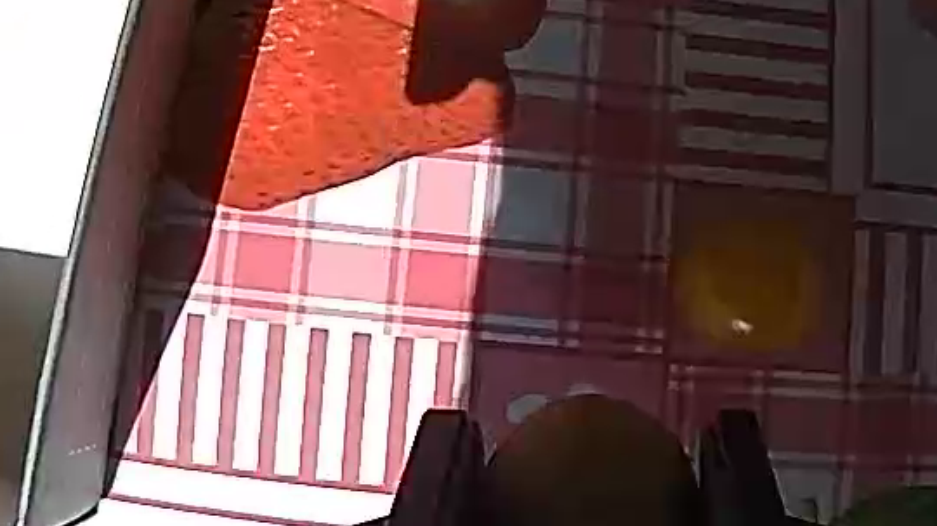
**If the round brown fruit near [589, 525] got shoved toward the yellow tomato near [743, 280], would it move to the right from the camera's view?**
yes

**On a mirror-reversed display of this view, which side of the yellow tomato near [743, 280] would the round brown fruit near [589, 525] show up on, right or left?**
right

